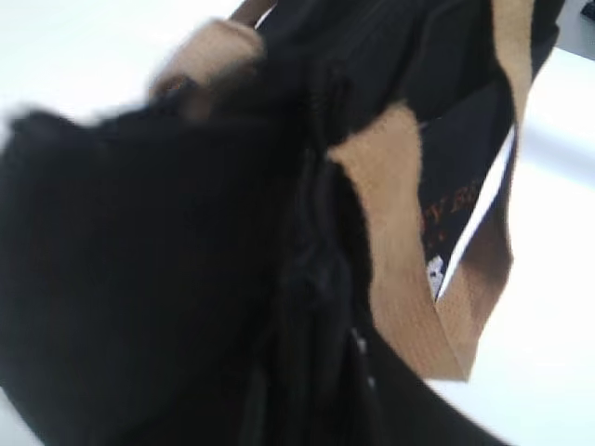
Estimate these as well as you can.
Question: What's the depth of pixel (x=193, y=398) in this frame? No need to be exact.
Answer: About 7cm

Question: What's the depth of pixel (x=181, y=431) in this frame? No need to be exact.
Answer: About 6cm

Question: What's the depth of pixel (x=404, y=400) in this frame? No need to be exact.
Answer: About 7cm

